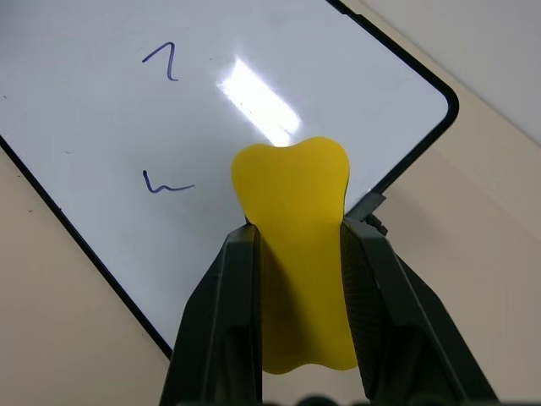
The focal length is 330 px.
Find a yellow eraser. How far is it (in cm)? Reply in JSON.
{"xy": [296, 221], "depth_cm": 9.9}
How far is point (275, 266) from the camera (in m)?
0.095
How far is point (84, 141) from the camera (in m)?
0.170
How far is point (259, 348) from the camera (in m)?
0.071
